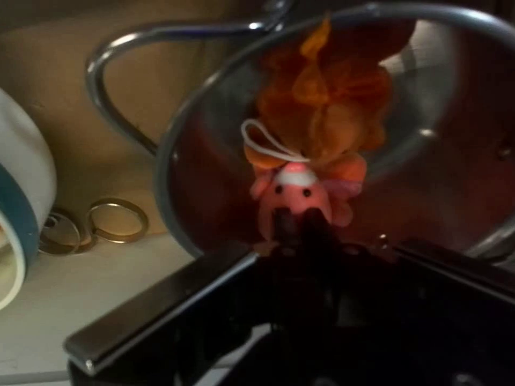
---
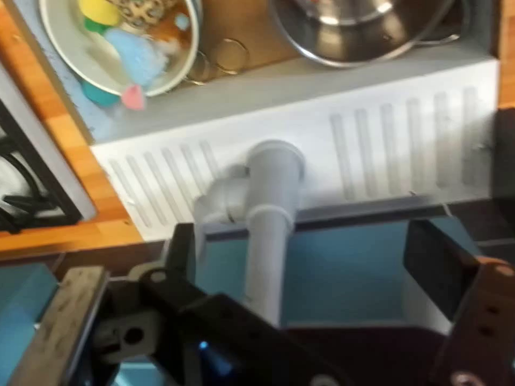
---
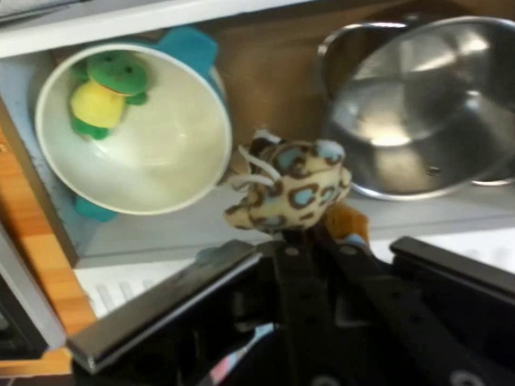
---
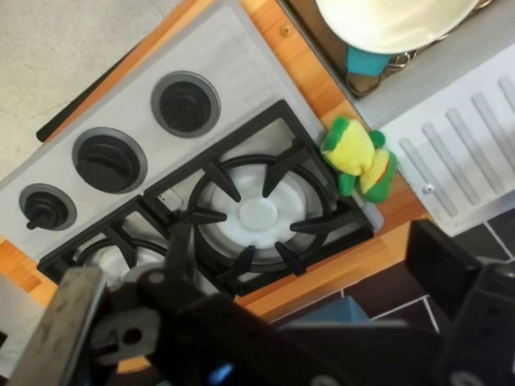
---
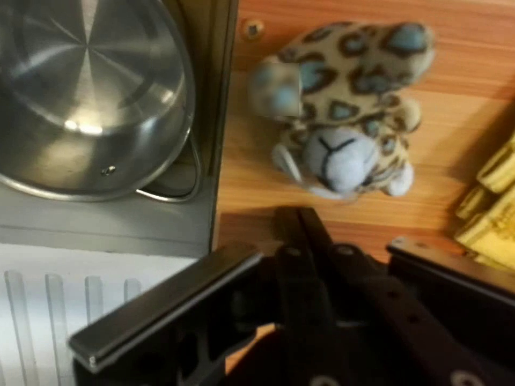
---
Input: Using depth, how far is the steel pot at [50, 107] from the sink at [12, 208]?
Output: Around 6.4 cm.
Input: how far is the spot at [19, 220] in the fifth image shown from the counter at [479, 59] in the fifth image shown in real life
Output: Around 20.5 cm.
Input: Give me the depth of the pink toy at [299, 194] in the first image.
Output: Around 15.6 cm.
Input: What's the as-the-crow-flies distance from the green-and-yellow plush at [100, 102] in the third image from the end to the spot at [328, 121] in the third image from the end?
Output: Around 15.0 cm.
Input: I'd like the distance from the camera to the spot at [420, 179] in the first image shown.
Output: Around 17.3 cm.
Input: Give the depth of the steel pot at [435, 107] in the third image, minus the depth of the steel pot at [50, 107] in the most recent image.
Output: 7.3 cm.
